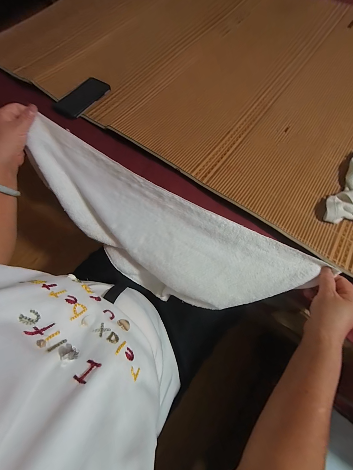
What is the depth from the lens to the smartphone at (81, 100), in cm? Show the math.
Edge pixels: (60, 114), (104, 82)
True size parallel to the image plane ≈ 16.0 cm
Size in pixels = sqrt((104 - 60)^2 + (114 - 82)^2) = 54 px
Focal length ≈ 190 px
Distance = focal length * true size / size in pixels = 190 * 16.0 / 54 = 56.3 cm
